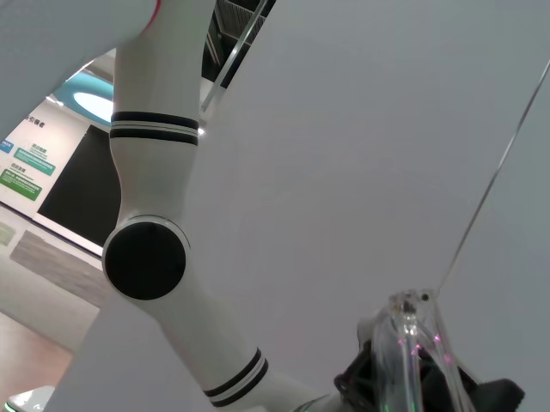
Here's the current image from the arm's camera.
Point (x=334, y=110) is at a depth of 762 mm.
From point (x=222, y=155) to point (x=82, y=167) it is 3209 mm.
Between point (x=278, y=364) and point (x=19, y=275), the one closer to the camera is point (x=278, y=364).
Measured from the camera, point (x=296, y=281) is 709 mm away.
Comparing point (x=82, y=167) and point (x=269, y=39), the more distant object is point (x=82, y=167).
